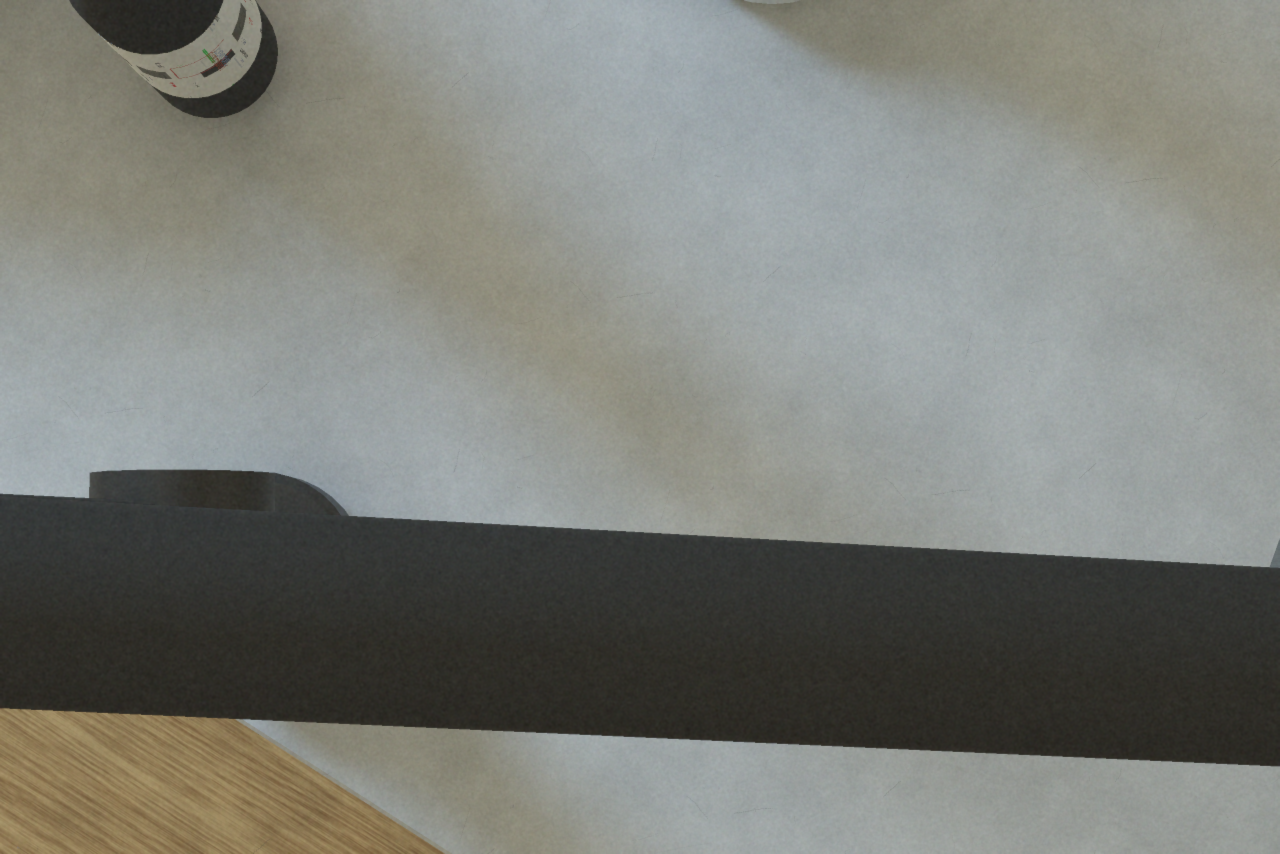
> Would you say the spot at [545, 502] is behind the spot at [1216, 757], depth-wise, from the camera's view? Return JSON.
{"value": true}
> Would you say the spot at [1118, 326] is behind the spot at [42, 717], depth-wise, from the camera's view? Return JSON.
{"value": false}
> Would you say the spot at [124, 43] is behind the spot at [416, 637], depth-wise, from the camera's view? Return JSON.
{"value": true}
